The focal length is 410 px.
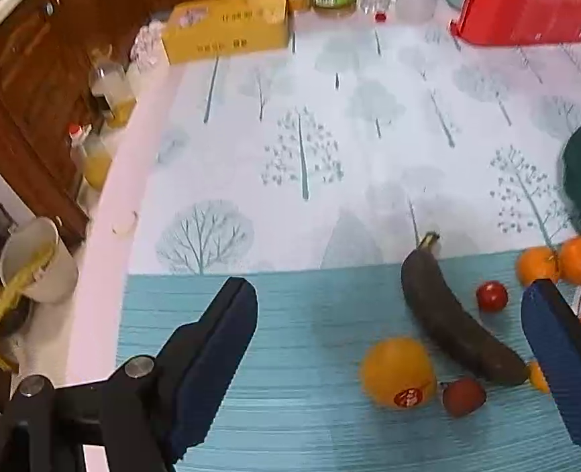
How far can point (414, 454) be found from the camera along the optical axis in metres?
0.271

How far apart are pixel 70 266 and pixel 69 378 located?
1074 mm

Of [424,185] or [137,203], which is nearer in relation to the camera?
[424,185]

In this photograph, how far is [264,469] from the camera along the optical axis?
282 mm

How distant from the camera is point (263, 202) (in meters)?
0.407

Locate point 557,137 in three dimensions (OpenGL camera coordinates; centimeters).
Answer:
(30.8, 11.0, -39.8)

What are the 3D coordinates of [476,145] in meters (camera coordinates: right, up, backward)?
(0.201, 0.096, -0.407)

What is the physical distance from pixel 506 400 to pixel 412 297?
0.116 meters

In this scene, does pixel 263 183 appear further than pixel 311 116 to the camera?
No

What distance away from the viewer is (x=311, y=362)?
32.2cm

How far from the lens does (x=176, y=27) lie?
1.738 ft

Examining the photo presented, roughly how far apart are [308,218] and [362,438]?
0.669 feet

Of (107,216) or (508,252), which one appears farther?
(107,216)

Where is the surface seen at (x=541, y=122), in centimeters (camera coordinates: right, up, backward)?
(29.7, 13.2, -41.3)

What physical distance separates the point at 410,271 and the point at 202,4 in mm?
506

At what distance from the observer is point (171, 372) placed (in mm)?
84

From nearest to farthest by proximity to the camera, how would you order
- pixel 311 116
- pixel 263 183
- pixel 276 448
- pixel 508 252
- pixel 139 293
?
pixel 276 448 < pixel 508 252 < pixel 139 293 < pixel 263 183 < pixel 311 116

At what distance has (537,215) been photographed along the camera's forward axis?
35.3 cm

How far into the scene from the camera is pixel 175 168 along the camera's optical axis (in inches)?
17.65

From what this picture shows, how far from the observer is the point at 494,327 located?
1.011 feet

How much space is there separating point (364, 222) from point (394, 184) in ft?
0.177

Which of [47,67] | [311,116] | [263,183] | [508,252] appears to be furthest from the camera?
[47,67]

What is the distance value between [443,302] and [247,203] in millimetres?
211
